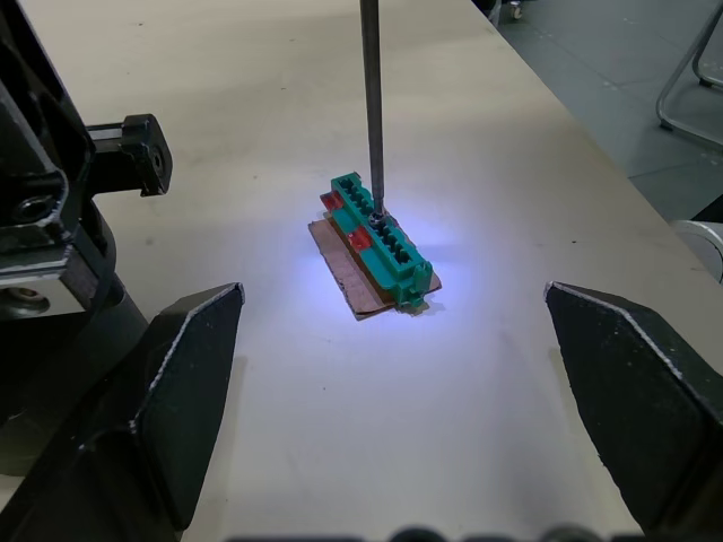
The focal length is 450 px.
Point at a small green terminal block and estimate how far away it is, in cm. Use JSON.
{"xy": [392, 260], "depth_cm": 11.6}
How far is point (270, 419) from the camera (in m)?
0.101
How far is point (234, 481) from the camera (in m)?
0.093
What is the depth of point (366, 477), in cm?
9.2
